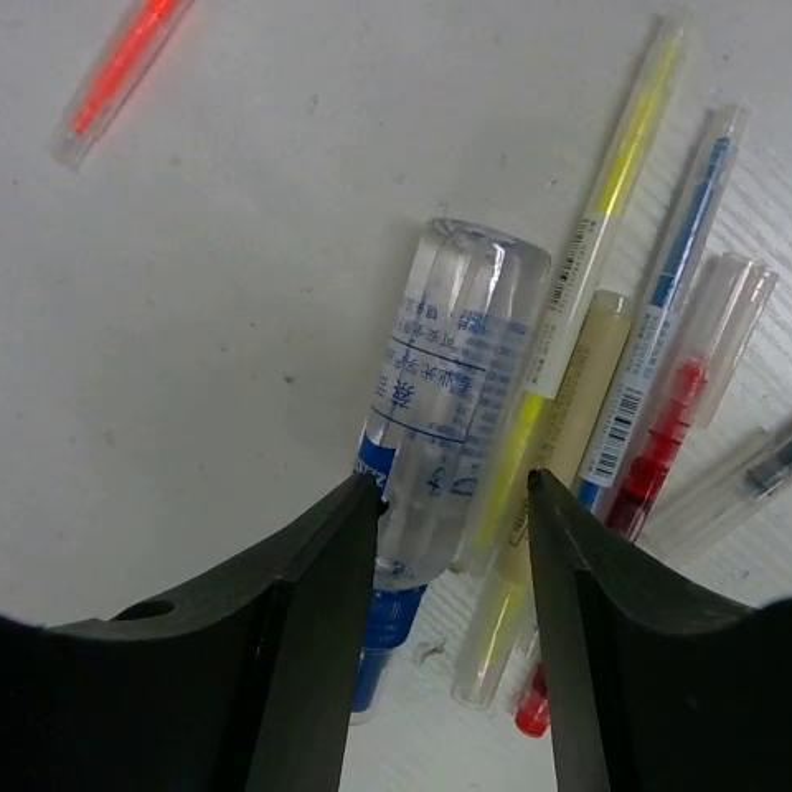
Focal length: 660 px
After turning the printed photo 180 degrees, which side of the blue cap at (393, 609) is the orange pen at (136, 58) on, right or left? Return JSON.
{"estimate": "right"}

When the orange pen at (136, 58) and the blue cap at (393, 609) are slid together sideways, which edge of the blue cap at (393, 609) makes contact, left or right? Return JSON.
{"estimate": "left"}

